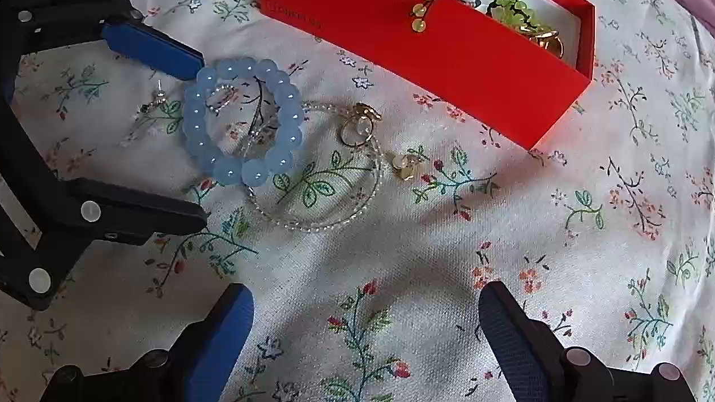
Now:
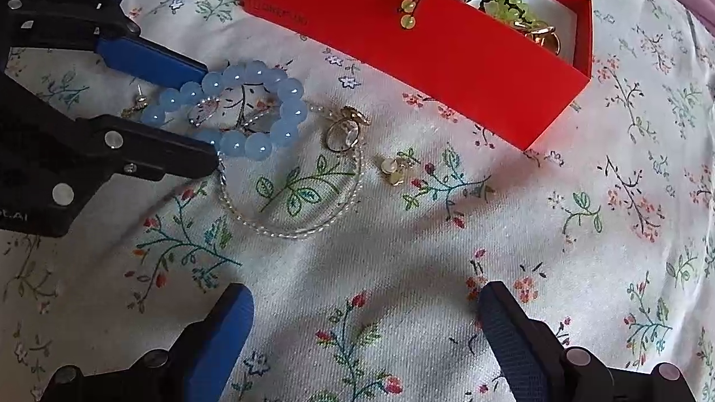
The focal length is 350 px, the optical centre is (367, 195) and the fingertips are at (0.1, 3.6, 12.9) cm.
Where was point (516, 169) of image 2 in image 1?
[521, 168]
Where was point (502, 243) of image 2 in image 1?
[506, 236]
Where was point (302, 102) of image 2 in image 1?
[317, 102]
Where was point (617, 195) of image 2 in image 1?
[618, 194]
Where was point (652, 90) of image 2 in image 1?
[655, 94]
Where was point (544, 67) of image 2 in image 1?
[548, 70]
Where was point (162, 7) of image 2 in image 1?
[180, 7]
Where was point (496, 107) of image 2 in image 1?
[502, 109]
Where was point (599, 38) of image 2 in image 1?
[603, 43]
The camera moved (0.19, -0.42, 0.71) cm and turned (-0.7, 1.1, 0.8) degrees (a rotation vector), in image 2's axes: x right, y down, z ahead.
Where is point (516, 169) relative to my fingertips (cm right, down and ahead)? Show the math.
Same point in image 1: (521, 168)
Lens distortion: small
With the camera's turn undone = (521, 168) rotated by (0.7, -1.1, -0.8) degrees = (513, 162)
Disparity in y = 162 − 169 = -7 px, too small to triangulate
Depth ≈ 15.1 cm
Right of the camera ≈ 6.9 cm
Down from the camera ≈ -1.2 cm
Offset = (right, down, depth) − fingertips = (6.9, -1.2, 15.1) − (0.1, 3.6, 12.9) = (6.8, -4.8, 2.2) cm
Between the fingers? no
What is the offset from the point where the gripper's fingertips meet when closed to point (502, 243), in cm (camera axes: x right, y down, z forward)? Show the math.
Same point in image 1: (506, 236)
Lens distortion: small
With the camera's turn undone = (506, 236) rotated by (0.7, -1.1, -0.8) degrees = (499, 230)
Disparity in y = 230 − 243 = -13 px
Pixels from centre = 230 − 195 = 35 px
Depth = (focal length × move down − pixels from centre × move ahead) / disparity = (350 × (-0.42) − 35 × 0.71) / (-13) = (-147 − 24.85) / (-13) = -171.85 / (-13) = 13.2 cm
Right of the camera ≈ 5.4 cm
Down from the camera ≈ 1.9 cm
Offset = (right, down, depth) − fingertips = (5.4, 1.9, 13.2) − (0.1, 3.6, 12.9) = (5.3, -1.7, 0.3) cm
Between the fingers? no
